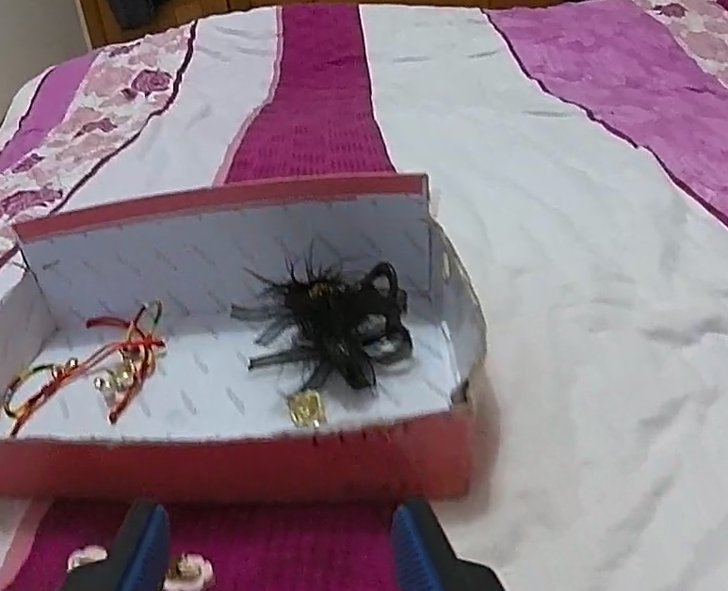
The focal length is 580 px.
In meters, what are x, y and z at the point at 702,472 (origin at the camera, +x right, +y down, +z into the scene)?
(0.153, 0.072, 0.217)

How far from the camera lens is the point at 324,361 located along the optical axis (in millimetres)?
307

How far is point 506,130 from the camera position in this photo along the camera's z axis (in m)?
0.644

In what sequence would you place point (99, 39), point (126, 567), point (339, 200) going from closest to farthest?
1. point (126, 567)
2. point (339, 200)
3. point (99, 39)

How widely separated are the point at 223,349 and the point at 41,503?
137mm

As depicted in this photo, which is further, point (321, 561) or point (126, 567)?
point (321, 561)

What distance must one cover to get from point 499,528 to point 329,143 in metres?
0.523

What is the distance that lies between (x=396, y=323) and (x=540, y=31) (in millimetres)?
1010

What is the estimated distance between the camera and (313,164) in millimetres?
593

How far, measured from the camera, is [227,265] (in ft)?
1.154

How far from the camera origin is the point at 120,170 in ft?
2.213

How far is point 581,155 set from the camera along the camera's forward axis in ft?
1.817

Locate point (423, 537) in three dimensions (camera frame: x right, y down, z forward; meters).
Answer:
(0.012, 0.044, 0.099)

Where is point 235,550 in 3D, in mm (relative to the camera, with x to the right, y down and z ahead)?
(-49, 101, 210)

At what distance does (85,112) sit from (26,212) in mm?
540

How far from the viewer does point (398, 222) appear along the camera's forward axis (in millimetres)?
330

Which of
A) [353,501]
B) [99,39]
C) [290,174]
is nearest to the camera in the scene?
[353,501]

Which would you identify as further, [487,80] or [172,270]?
[487,80]

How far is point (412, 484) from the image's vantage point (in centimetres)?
22.3

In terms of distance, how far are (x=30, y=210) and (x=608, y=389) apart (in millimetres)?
624

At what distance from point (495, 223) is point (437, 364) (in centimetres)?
16.8

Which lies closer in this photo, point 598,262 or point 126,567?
point 126,567

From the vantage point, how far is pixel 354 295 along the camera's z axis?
0.296 metres
